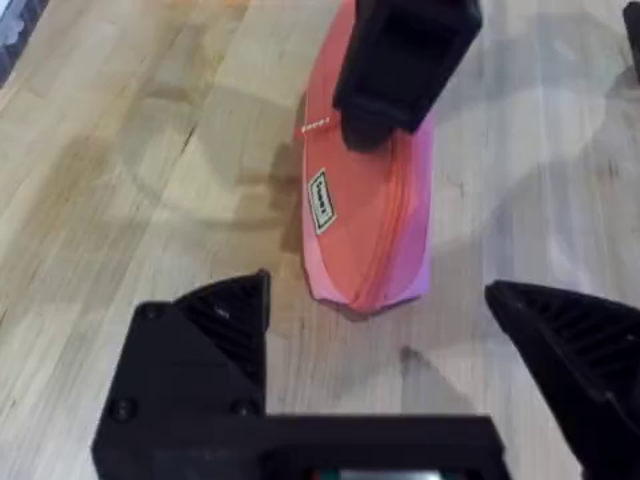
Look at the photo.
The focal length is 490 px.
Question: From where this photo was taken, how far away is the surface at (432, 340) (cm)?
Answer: The range from the camera to the surface at (432, 340) is 31.5 centimetres.

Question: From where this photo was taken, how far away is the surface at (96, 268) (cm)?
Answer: The range from the camera to the surface at (96, 268) is 29.3 centimetres.

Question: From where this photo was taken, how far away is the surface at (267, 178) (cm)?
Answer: The range from the camera to the surface at (267, 178) is 35.5 centimetres.

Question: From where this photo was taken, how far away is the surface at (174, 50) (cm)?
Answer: The range from the camera to the surface at (174, 50) is 40.8 centimetres.

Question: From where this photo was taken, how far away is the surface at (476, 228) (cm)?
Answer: The range from the camera to the surface at (476, 228) is 36.9 centimetres.

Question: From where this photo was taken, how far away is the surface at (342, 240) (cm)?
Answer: The range from the camera to the surface at (342, 240) is 28.5 centimetres.

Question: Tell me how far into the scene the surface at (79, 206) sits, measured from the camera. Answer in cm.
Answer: As far as I can tell, the surface at (79, 206) is 31.3 centimetres from the camera.

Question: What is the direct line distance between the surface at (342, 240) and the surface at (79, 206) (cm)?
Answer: The real-world distance between the surface at (342, 240) and the surface at (79, 206) is approximately 17.8 centimetres.

